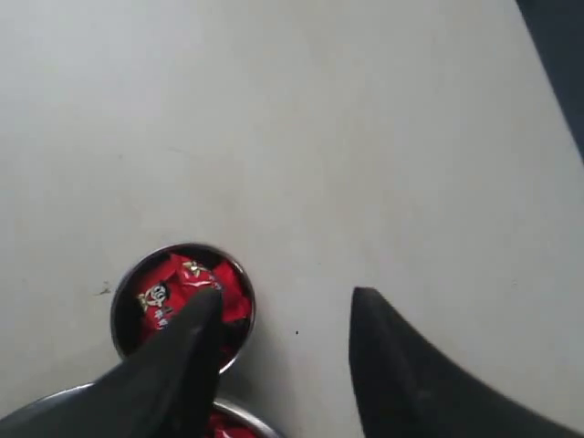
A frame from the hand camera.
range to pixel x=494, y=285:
33 cm.
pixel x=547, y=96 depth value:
36 cm.
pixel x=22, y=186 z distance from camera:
28 cm.
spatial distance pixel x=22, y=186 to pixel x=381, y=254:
24 cm.
